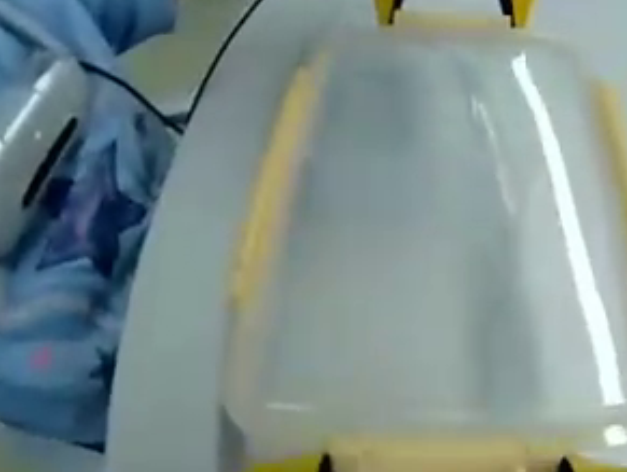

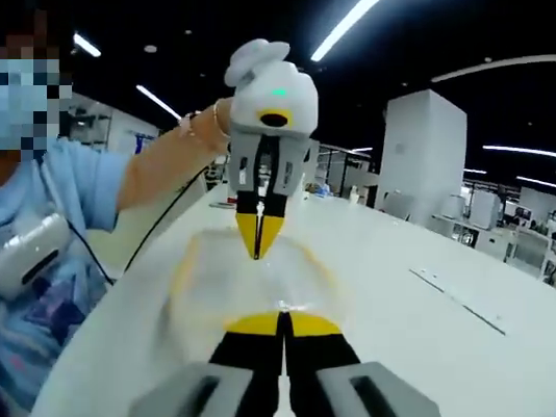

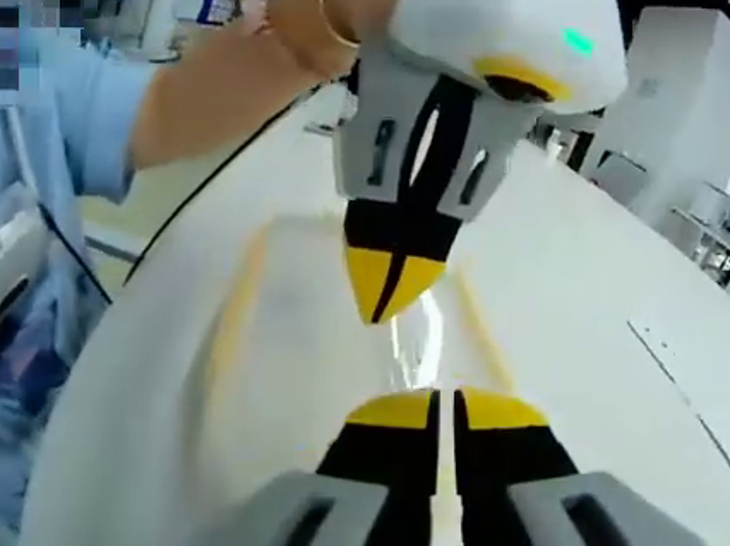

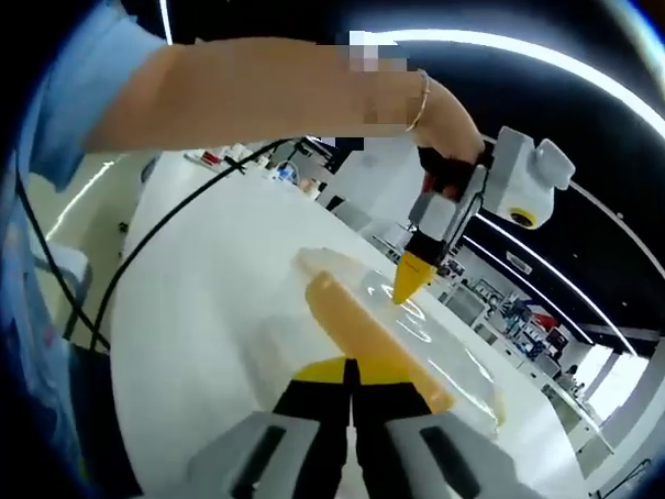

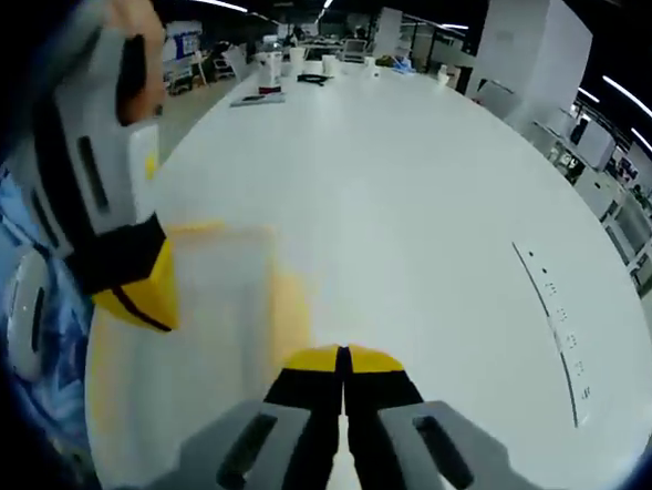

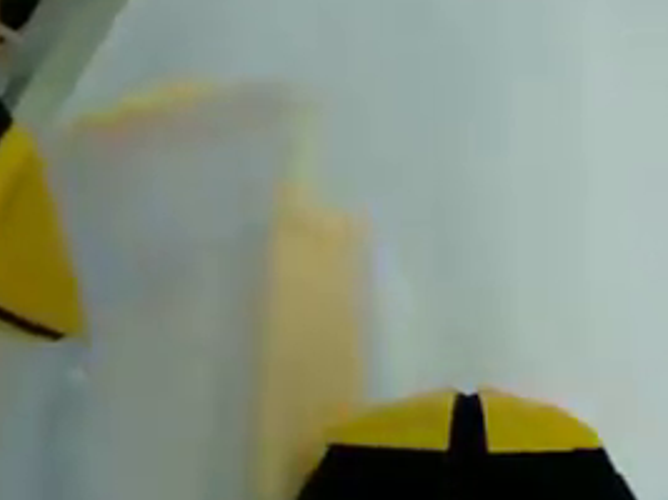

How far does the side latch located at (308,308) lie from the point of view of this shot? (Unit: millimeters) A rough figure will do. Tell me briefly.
Close to 191 millimeters.
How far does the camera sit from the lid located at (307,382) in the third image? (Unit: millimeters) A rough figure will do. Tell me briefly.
The depth is 244 millimeters.
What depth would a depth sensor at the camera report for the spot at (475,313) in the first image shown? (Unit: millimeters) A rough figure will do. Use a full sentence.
The camera is 197 millimeters from the spot at (475,313) in the first image shown.
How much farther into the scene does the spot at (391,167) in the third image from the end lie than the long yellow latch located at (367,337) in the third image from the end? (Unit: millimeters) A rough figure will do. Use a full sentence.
The spot at (391,167) in the third image from the end is 2935 millimeters farther back.
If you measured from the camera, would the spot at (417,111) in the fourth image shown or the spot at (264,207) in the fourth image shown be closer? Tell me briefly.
The spot at (417,111) in the fourth image shown.
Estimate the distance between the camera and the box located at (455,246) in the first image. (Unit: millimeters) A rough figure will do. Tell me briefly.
217 millimeters from the camera.
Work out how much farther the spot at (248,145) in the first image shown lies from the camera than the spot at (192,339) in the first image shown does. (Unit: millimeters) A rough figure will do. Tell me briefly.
Depth difference is 94 millimeters.
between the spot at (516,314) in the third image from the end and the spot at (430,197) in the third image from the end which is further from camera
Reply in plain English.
Farther: the spot at (516,314) in the third image from the end
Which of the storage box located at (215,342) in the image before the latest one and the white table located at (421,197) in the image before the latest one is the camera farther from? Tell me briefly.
The white table is the more distant one.
